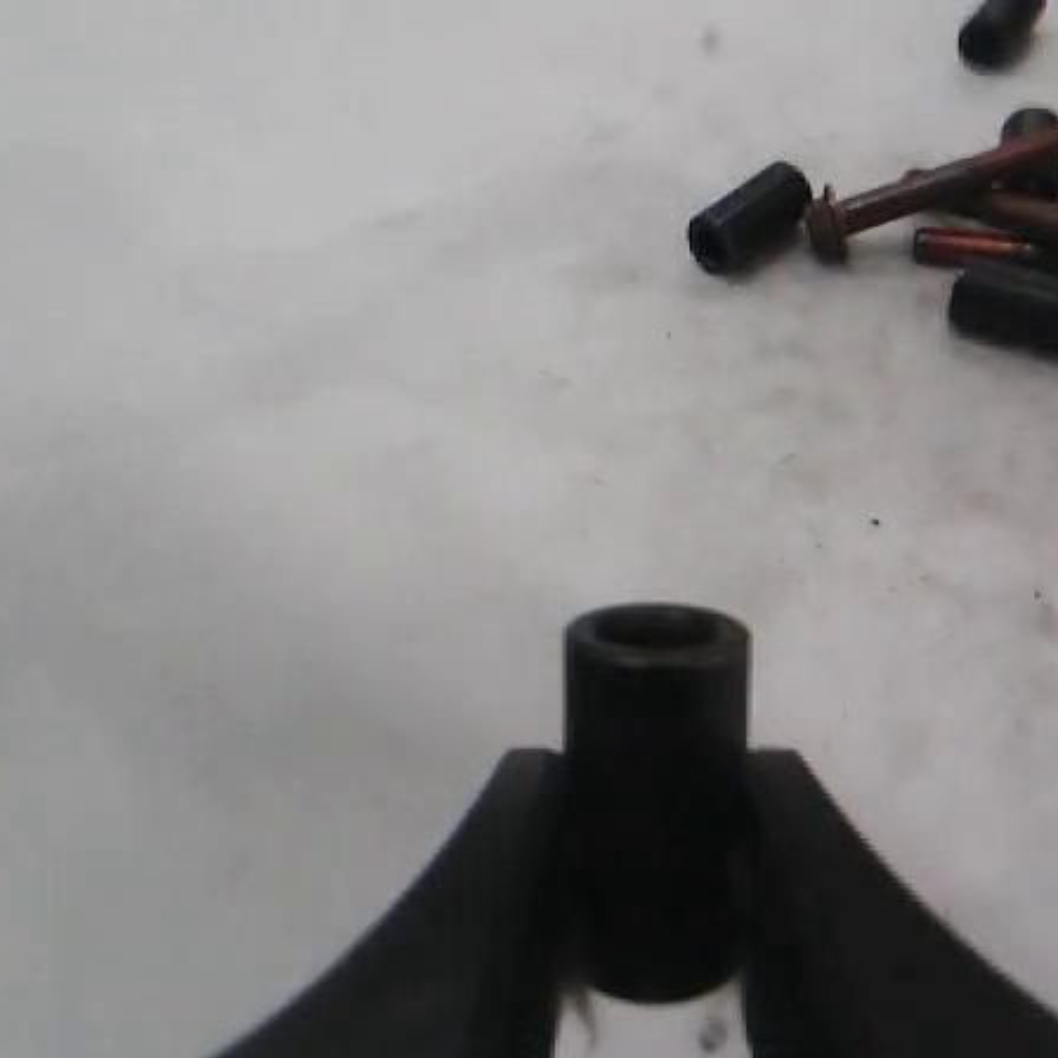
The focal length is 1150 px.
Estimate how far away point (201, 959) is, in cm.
20.0
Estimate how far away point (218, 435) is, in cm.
27.5
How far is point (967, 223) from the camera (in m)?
0.302
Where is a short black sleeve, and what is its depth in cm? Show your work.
Pixel: (657, 719)
Endpoints: (656, 603), (656, 1002)
Apparent span = 1002 - 603 = 399 px
Actual span ≈ 3.7 cm
Depth = focal length × actual span / apparent span = 1150 × 3.7 / 399 = 10.7 cm
